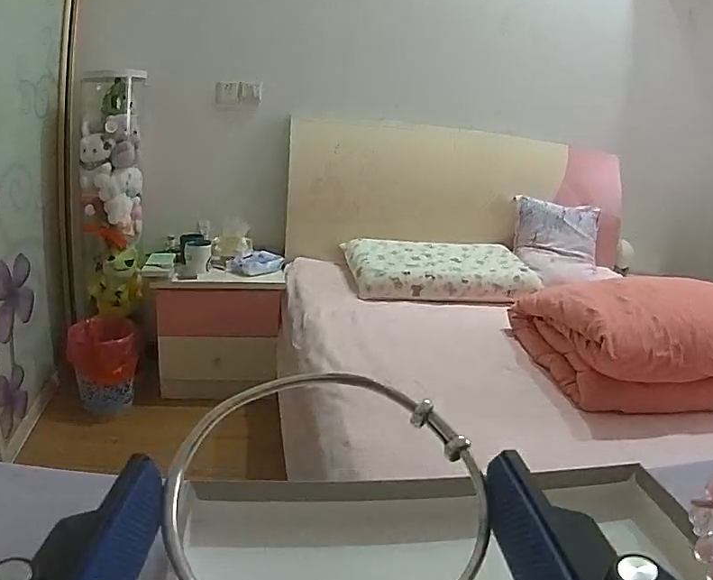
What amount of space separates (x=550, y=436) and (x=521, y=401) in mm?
152

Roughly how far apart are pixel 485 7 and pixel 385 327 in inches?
58.44

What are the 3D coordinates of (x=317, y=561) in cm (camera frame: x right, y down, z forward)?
(-2.2, 16.1, 30.2)

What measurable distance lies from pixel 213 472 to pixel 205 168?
45.75 inches

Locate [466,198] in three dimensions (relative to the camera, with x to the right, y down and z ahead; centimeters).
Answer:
(45.0, -37.3, 221.7)

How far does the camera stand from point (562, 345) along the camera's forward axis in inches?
52.97

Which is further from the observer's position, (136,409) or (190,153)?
(190,153)

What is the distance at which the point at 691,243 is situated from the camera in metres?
2.578

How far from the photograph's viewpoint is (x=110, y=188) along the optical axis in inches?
71.92

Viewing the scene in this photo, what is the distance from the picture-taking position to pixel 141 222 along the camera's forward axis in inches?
79.87

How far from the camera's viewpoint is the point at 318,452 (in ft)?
3.544

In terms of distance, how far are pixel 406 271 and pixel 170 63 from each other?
3.969 feet

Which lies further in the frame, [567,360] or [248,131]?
[248,131]

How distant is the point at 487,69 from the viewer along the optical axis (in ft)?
7.108

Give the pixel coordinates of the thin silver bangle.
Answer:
(185,566)

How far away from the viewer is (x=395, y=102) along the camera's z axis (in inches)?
84.39

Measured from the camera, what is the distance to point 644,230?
8.198ft

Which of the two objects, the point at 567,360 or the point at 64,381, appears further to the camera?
the point at 64,381
